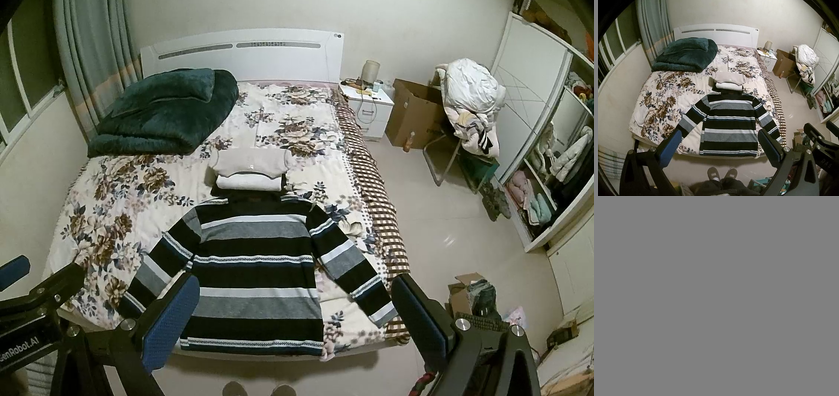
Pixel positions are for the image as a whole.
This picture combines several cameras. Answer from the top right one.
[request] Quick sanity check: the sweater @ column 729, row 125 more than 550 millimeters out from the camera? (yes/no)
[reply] yes
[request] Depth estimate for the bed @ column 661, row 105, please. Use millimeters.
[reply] Looks like 797 millimeters.
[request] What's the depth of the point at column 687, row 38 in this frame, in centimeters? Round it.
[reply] 115 centimeters.
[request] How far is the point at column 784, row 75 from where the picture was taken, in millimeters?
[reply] Looks like 1765 millimeters.
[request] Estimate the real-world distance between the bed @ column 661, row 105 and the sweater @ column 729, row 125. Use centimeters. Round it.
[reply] ~68 centimeters
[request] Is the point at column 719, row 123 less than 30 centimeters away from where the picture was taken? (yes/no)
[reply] no
